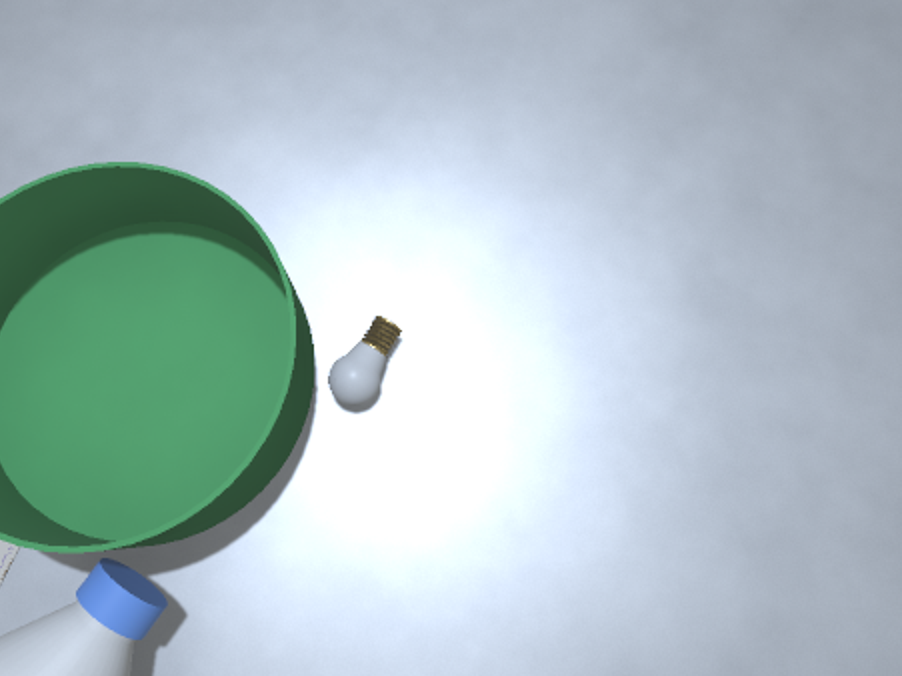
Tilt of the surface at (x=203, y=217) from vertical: 1 deg
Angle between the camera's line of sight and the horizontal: 76 deg
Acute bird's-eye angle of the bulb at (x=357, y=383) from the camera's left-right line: 60 deg
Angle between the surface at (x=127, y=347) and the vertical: 90 deg
